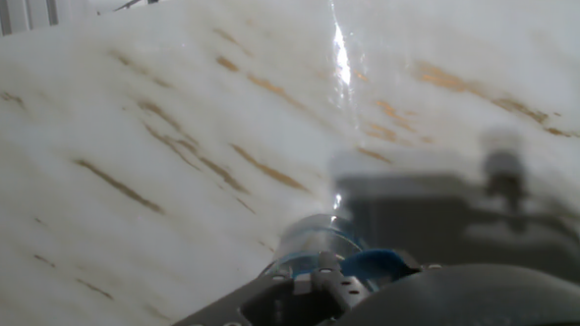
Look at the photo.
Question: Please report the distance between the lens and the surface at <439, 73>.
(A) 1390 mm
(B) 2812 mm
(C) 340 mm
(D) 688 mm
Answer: (C) 340 mm

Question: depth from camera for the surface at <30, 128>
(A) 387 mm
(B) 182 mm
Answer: (A) 387 mm

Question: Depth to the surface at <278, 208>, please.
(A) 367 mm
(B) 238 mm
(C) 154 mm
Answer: (A) 367 mm

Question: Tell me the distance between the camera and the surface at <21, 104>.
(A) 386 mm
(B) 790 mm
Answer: (A) 386 mm

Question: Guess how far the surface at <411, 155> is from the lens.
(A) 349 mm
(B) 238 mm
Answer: (A) 349 mm

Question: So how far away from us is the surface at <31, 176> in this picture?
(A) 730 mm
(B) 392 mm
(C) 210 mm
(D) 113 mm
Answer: (B) 392 mm

